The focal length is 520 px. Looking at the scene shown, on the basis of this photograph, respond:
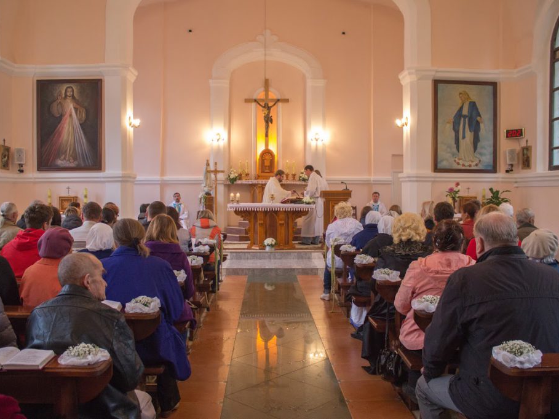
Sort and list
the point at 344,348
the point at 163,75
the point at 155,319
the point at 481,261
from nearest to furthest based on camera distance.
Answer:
the point at 481,261 → the point at 155,319 → the point at 344,348 → the point at 163,75

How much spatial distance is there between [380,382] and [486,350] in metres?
2.16

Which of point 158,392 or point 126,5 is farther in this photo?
point 126,5

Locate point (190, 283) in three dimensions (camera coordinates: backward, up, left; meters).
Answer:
(-4.60, -0.66, 0.80)

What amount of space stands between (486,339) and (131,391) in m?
1.78

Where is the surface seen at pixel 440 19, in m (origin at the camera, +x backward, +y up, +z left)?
(-10.61, 3.89, -3.30)

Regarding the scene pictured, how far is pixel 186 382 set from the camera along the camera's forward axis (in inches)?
175

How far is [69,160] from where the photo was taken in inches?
402

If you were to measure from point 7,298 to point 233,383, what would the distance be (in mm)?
1934

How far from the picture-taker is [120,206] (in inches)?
401

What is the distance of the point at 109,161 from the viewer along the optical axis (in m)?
10.2

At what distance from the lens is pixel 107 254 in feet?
16.0

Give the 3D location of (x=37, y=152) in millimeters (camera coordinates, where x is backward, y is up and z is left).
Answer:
(-10153, 1140, 4794)

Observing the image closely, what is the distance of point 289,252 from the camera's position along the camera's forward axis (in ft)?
37.2

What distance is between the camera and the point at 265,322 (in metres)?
6.43

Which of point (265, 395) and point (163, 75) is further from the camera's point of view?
point (163, 75)

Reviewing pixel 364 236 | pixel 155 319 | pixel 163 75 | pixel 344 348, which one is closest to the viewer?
pixel 155 319

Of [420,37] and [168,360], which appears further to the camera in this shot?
[420,37]

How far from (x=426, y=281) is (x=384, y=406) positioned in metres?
1.12

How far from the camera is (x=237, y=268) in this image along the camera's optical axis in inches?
401

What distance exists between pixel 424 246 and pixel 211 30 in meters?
12.4

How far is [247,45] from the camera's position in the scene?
15.0 meters

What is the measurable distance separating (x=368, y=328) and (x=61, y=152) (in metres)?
7.93
